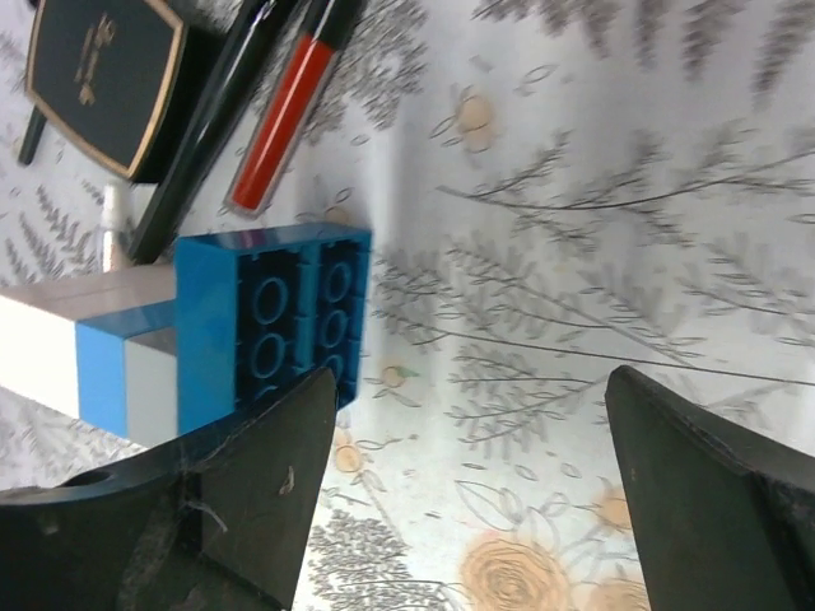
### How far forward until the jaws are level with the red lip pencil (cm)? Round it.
For the fingertips to be even with the red lip pencil, the arm must advance 8 centimetres.

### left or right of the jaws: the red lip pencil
Aligning the TCP with the red lip pencil requires a shift to the left.

